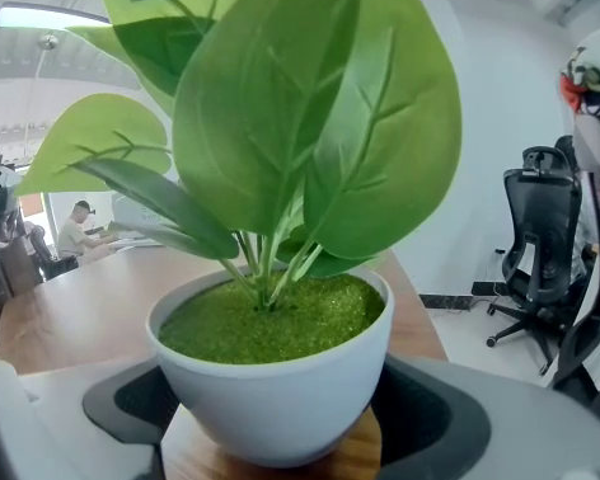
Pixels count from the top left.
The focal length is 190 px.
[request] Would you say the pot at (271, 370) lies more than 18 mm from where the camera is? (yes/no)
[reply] Yes.
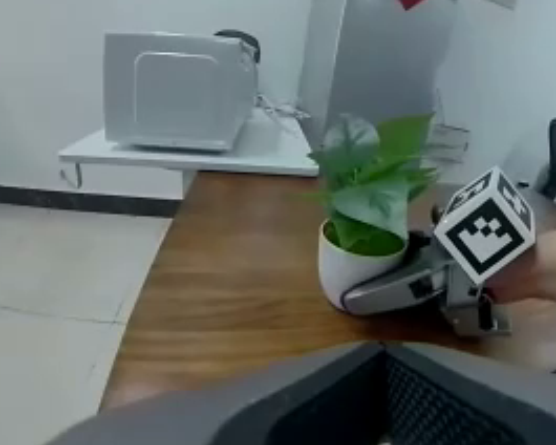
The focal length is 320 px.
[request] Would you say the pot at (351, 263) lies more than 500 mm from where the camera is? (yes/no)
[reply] No.
